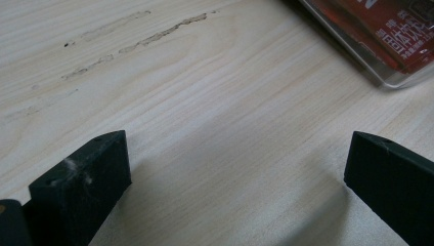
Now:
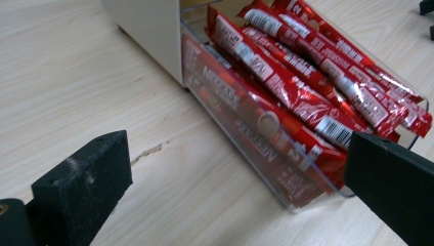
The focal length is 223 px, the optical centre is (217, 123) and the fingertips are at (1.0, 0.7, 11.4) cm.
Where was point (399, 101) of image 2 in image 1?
out of view
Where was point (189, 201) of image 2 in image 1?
[245, 71]
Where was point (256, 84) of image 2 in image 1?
out of view
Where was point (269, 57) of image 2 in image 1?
out of view
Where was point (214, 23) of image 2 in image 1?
out of view
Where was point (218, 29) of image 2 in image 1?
out of view
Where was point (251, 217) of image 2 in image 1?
[328, 94]
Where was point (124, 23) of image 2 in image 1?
out of view
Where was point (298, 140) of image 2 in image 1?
out of view
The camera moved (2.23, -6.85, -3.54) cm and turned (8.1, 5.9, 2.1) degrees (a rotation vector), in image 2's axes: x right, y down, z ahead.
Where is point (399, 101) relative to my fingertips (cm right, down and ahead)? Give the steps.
Match in image 1: out of view, so can't triangulate
Depth by eye ≈ 15.1 cm
Right of the camera ≈ 12.5 cm
Down from the camera ≈ -1.5 cm
From the fingertips = (right, down, depth) - fingertips = (12.5, -1.5, 15.1) - (1.0, 0.7, 11.4) = (11.5, -2.2, 3.7) cm
Would the fingertips close on that exact spot? no
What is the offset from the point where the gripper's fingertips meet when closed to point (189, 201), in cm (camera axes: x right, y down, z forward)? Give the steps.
Match in image 1: (245, 71)
Lens distortion: small
Corrected for the turn = (245, 71) rotated by (-8.1, -5.9, -2.1) degrees = (220, 103)
Disparity in y = 103 - 201 = -98 px
Pixels from centre = 103 - 123 = -20 px
Depth = (focal length * move down - pixels from centre * move ahead) / disparity = (223 * (-6.85) - (-20) * (-3.54)) / (-98) = (-1527.55 - 70.8) / (-98) = -1598.35 / (-98) = 16.3 cm
Right of the camera = (x - centre x) * depth / focal length = (189 - 217) * 16.3 / 223 = -2.0 cm
Down from the camera = (y - centre y) * depth / focal length = (201 - 123) * 16.3 / 223 = 5.7 cm
From the fingertips = (right, down, depth) - fingertips = (-2.0, 5.7, 16.3) - (1.0, 0.7, 11.4) = (-3.0, 5.0, 4.9) cm
Would the fingertips close on that exact spot? no
